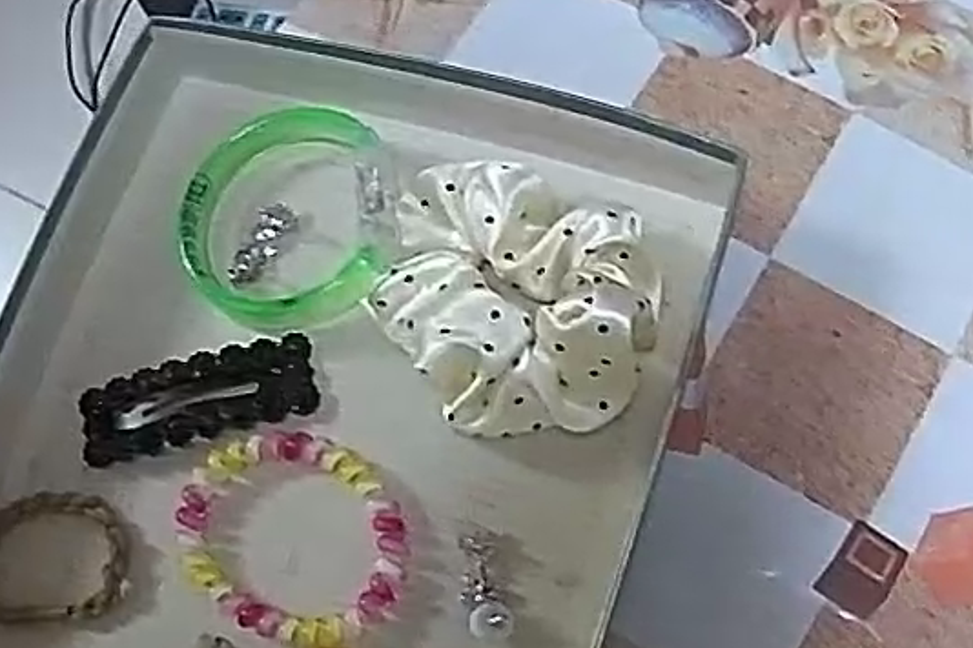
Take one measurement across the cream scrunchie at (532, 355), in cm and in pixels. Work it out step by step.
True span ≈ 7.9 cm
Opposite edges: (477, 435), (552, 189)
Span in pixels = √((552 − 477)² + (435 − 189)²) = 257 px
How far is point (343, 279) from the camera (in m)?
0.33
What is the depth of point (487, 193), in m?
0.33
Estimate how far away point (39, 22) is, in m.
1.04
